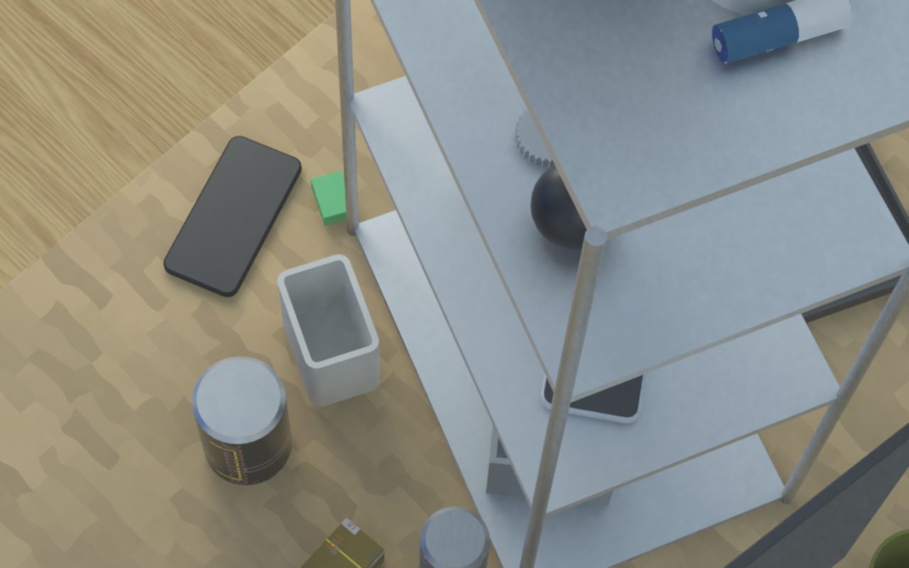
> Would you say the phone near <232, 216> lies more than 3.5 feet from where the camera is?
Yes.
> How much distance separates the camera from the block near <330, 197>? No need to be exact. Answer in a sentence.
I'd estimate 6 feet.
> What's the depth of the can near <243, 420> in this frame? No need to be exact. Answer in a sentence.
It's 5 feet away.
> Less than 8 feet between the lens and the surface at <594, 380>?
Yes.
> Depth reading at the bin near <329, 330>? No need to be exact. Tell me briefly.
6 feet.
> Farther one, the surface at <498, 149> or the surface at <18, 262>? Answer in a sentence.
The surface at <18, 262> is deeper.
> Guess how far the surface at <376, 279> is from the lens. No need to be exact. Tell me briefly.
About 6 feet.
